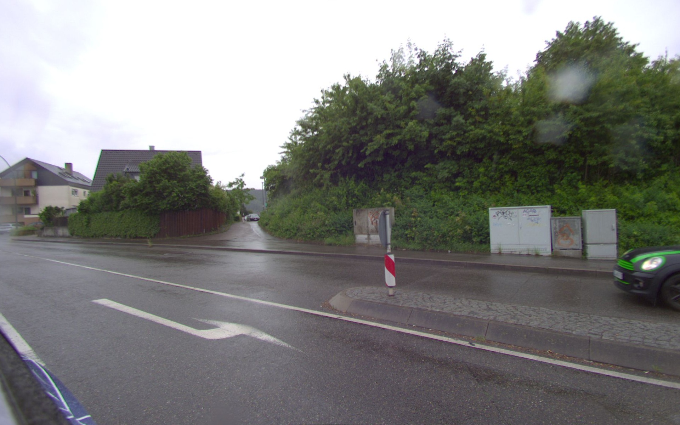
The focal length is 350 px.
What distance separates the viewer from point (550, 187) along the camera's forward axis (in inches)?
562

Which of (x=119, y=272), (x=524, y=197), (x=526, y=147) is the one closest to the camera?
(x=119, y=272)

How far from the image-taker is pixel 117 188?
976 inches

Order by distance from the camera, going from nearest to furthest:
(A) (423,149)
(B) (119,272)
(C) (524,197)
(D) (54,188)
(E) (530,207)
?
1. (B) (119,272)
2. (E) (530,207)
3. (C) (524,197)
4. (A) (423,149)
5. (D) (54,188)

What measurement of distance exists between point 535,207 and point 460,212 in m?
2.64

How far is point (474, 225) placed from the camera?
41.6ft

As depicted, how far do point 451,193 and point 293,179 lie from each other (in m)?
18.3

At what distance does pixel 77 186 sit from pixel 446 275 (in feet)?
218

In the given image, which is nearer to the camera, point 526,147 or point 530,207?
point 530,207

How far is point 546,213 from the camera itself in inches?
438

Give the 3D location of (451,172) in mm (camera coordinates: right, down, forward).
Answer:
(5000, -1619, 15176)

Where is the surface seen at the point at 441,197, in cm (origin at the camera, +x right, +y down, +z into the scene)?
(459, -60, 1522)

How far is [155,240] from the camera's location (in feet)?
74.1

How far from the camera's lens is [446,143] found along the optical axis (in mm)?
15246

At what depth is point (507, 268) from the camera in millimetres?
9480

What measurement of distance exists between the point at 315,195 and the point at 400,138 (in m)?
7.63

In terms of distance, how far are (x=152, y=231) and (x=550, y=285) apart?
867 inches

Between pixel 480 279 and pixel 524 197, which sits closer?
pixel 480 279

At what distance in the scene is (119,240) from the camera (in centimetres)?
2439

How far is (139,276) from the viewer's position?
30.6 feet

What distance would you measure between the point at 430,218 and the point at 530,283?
4.17m

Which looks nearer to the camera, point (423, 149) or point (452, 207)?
point (452, 207)

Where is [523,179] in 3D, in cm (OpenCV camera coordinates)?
(761, -126, 1425)
